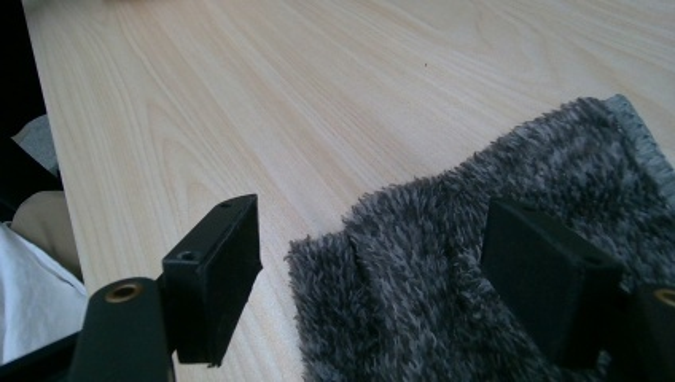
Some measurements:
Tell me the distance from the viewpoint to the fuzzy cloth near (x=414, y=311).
0.094 metres
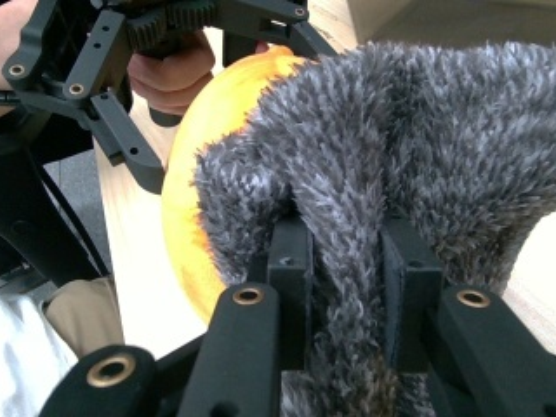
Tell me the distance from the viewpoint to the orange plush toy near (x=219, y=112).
0.131 metres
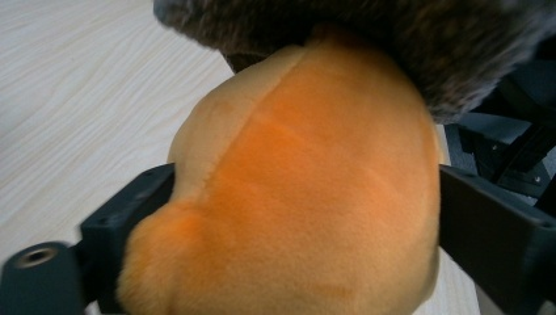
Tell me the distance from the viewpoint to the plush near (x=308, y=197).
0.058 metres
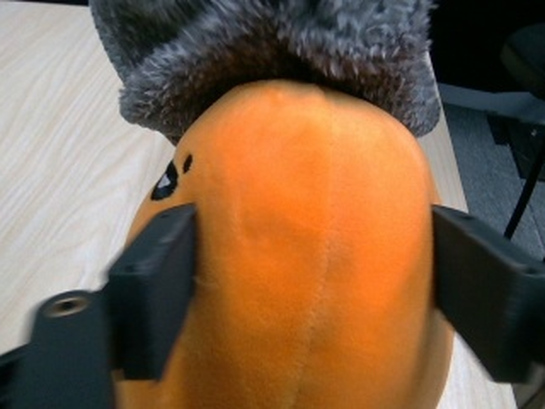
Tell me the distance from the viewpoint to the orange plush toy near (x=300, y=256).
0.079 metres
